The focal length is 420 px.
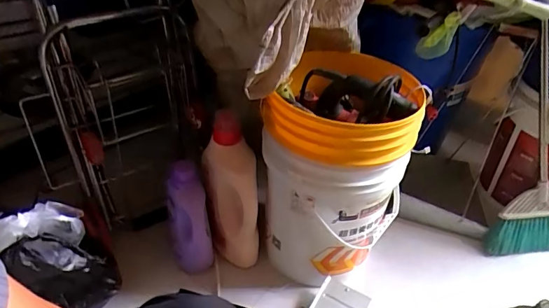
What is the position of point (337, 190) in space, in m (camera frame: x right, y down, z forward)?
(0.119, 0.068, 0.791)

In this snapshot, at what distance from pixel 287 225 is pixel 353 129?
314mm

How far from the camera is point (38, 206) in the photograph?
706mm

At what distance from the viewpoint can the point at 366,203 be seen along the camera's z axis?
32.62 inches

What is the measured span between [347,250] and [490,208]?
1.890 feet

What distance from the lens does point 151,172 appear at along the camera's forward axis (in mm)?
995

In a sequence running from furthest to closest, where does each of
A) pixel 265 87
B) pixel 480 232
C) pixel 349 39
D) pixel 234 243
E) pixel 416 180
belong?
pixel 416 180
pixel 480 232
pixel 234 243
pixel 349 39
pixel 265 87

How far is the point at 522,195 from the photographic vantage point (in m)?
1.083

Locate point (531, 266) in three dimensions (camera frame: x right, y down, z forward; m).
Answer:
(0.651, 0.284, 1.069)

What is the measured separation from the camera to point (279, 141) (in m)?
0.786

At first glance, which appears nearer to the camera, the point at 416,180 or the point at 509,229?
the point at 509,229

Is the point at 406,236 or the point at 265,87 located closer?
the point at 265,87

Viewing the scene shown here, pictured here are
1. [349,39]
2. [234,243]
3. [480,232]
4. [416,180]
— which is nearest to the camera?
[349,39]

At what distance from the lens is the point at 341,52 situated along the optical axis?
0.919m

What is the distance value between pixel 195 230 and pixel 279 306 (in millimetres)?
250

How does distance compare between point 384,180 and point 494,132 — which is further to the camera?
point 494,132

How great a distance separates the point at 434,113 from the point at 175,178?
0.637 m

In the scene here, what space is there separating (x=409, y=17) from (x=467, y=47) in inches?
5.87

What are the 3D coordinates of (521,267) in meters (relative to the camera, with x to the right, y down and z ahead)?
(0.621, 0.286, 1.064)

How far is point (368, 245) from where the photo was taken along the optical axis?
2.979ft

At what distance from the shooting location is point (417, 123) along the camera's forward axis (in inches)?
29.91

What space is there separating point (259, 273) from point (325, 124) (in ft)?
1.607

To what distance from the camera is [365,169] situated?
0.754m
